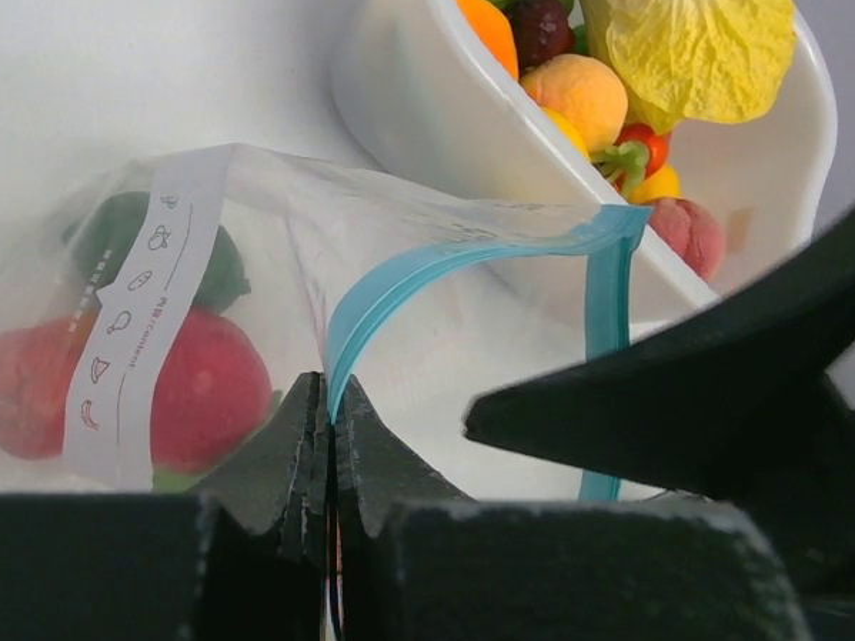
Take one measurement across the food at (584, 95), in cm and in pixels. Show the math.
Physical size ≈ 6.5 cm
Opposite edges: (548, 62), (620, 129)
Size in pixels = √((620 − 548)² + (129 − 62)²) = 98 px
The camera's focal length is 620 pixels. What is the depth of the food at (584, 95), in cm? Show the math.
Depth = focal length × physical size ÷ size in pixels = 620 × 6.5 ÷ 98 = 41.1 cm
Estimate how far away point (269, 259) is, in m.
0.34
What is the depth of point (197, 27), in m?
0.40
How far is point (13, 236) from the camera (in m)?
0.33
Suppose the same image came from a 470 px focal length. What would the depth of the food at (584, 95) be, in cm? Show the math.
Depth = focal length × physical size ÷ size in pixels = 470 × 6.5 ÷ 98 = 31.2 cm
